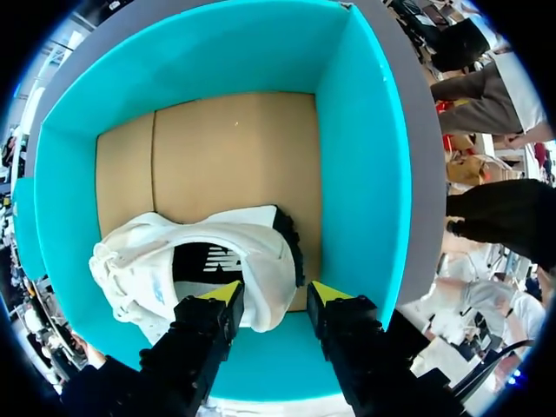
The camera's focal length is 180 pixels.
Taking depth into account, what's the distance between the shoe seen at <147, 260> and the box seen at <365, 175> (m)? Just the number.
0.158
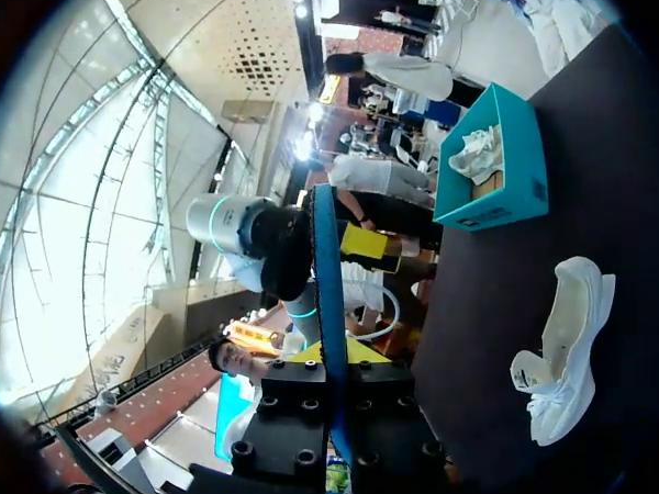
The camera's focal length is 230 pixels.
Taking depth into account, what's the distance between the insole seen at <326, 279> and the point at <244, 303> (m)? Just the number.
7.727
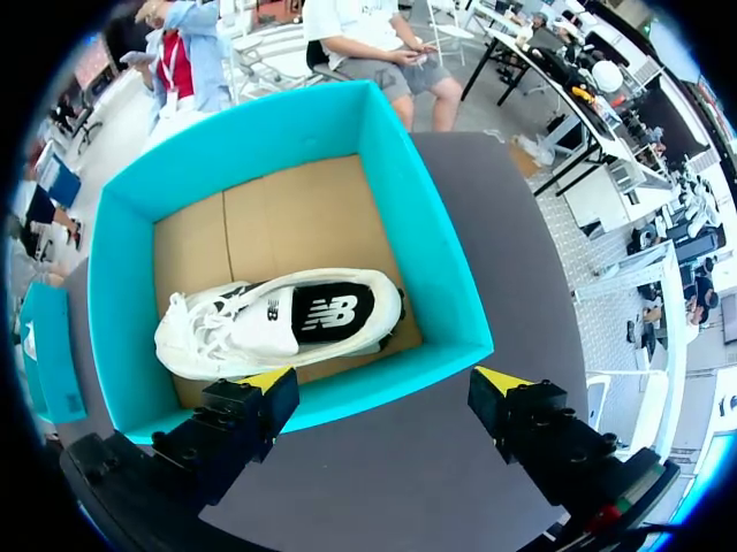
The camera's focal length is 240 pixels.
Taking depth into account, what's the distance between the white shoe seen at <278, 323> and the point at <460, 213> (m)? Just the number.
0.301
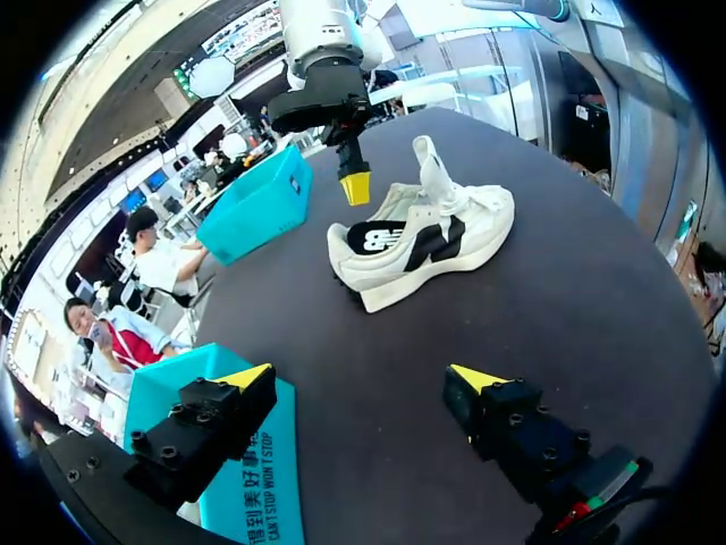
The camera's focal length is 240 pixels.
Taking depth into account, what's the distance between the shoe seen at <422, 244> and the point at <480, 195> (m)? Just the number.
0.113
